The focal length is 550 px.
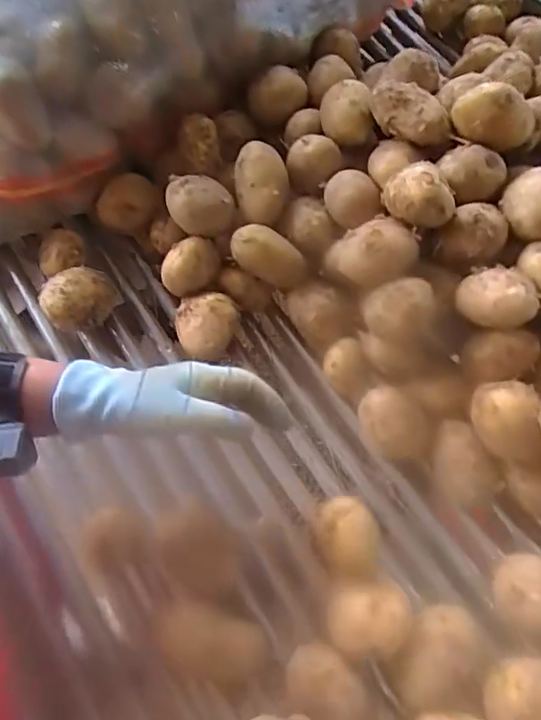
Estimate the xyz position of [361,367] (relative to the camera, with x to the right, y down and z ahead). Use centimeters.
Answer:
(9.1, 0.7, 54.6)

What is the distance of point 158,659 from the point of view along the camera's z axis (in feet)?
1.597

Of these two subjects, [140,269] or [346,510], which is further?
[140,269]

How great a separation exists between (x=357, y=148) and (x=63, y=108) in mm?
307

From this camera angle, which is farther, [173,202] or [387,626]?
[173,202]

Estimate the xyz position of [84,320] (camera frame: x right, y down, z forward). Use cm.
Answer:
(-18.6, -4.0, 55.2)

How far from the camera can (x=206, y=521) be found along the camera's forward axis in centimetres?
51.1

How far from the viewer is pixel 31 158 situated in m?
0.545

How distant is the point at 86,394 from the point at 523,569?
39.3 cm

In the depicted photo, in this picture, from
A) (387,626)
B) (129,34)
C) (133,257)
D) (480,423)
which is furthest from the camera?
(133,257)

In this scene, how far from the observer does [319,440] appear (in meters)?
0.558

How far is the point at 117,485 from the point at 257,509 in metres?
0.133

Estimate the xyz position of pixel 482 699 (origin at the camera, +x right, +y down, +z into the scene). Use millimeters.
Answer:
(167, 268, 435)

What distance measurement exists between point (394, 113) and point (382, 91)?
0.080 ft

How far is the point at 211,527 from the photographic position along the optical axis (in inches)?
20.08

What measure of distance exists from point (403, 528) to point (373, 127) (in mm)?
413

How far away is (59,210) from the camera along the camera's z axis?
1.980 ft

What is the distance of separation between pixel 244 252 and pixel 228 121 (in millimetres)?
181

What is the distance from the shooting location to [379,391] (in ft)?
1.715

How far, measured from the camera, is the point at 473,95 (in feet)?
1.634

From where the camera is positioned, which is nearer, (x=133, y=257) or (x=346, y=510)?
(x=346, y=510)

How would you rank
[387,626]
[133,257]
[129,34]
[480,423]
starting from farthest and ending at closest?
1. [133,257]
2. [129,34]
3. [480,423]
4. [387,626]

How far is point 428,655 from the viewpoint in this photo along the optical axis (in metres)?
0.432
